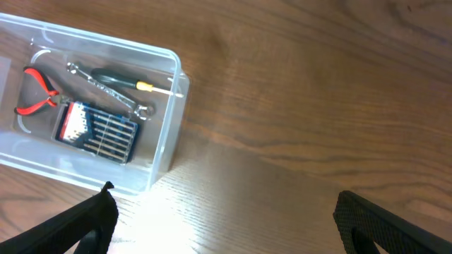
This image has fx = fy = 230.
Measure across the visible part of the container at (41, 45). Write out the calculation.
Real span ≈ 19.0 cm
Edge pixels: (65, 181), (98, 34)
Span in the image = √((98 − 65)² + (181 − 34)²) = 151 px
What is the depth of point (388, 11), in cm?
34.1
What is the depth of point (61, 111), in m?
0.39
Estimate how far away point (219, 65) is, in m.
0.36
